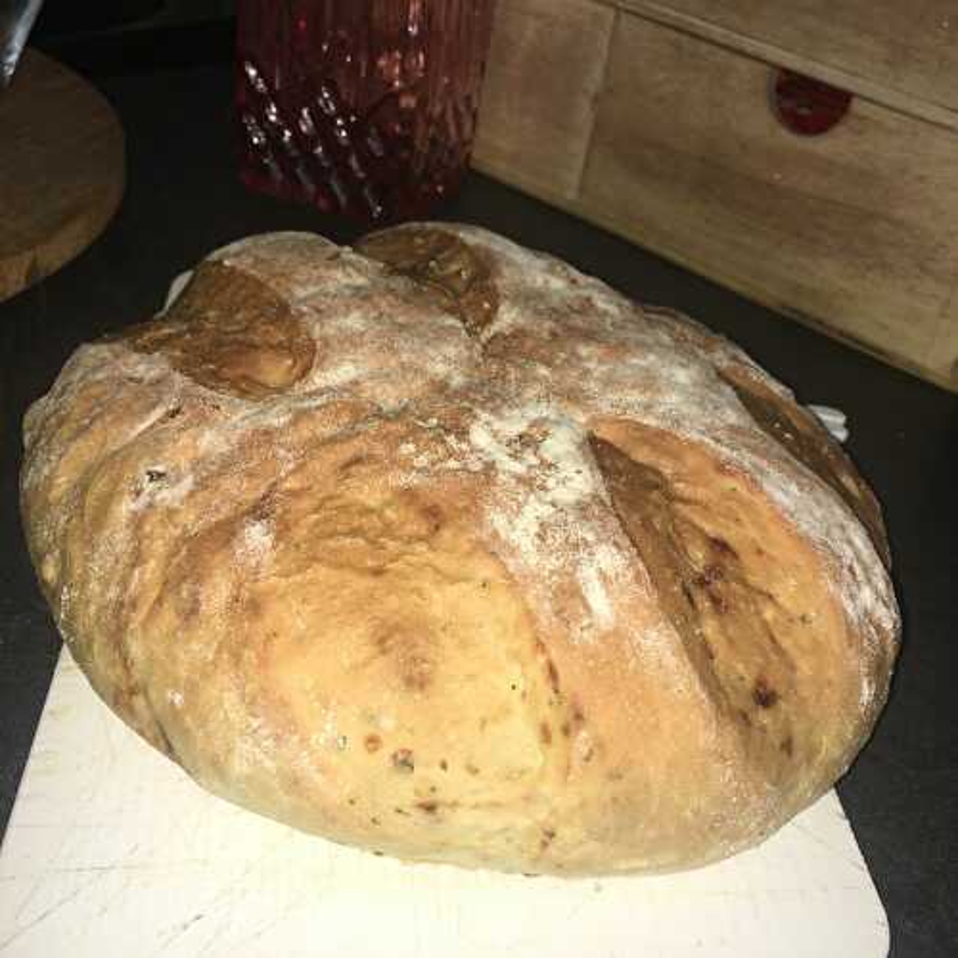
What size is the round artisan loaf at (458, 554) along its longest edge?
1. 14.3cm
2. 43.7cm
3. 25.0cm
3. 25.0cm
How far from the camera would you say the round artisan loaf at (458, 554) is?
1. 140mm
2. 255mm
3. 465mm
3. 465mm
